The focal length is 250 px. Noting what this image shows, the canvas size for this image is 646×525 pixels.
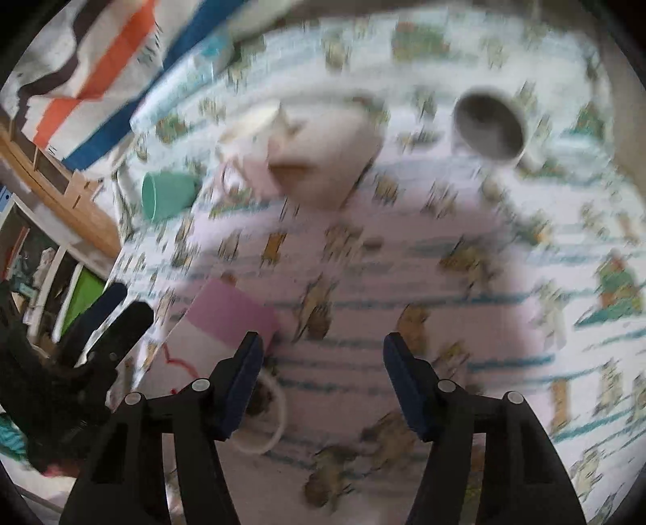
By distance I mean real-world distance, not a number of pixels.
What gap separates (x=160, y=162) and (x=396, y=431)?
53.6 cm

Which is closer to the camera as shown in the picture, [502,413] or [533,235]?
[502,413]

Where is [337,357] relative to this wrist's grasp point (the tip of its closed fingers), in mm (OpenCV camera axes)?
(9, 22, 36)

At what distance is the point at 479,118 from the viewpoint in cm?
19.7

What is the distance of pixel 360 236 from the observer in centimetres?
21.0

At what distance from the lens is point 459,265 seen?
6.38 inches

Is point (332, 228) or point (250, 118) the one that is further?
point (250, 118)

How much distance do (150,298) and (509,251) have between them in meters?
0.419

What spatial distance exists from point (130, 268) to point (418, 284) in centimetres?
49.4

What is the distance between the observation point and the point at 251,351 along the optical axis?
9.3 centimetres

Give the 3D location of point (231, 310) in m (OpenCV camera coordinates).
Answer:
(-0.058, 0.024, 0.149)

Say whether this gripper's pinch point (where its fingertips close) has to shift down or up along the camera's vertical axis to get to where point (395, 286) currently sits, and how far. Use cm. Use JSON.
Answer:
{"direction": "up", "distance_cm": 2.7}

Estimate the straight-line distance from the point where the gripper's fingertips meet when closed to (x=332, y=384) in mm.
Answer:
48

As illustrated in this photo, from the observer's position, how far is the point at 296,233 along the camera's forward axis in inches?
9.43

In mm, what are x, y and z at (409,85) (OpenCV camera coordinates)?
(107, -232, 229)

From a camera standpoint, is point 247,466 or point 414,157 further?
point 414,157

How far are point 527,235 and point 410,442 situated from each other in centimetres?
17.7

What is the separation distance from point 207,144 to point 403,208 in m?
0.335

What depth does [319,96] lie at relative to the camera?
10.32 inches

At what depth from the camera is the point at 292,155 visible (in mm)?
191

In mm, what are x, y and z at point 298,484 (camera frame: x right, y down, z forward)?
(-17, 148, 125)

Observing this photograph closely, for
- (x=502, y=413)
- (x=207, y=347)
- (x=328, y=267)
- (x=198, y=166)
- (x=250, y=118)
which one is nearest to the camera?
(x=502, y=413)

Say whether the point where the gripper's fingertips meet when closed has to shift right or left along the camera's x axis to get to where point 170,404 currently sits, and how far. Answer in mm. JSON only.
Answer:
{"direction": "left", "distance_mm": 50}

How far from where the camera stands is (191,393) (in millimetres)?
66

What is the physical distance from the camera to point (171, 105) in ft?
0.871

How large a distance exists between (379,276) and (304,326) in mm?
68

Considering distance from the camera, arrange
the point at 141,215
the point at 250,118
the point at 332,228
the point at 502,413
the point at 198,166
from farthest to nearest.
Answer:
the point at 141,215 → the point at 198,166 → the point at 250,118 → the point at 332,228 → the point at 502,413
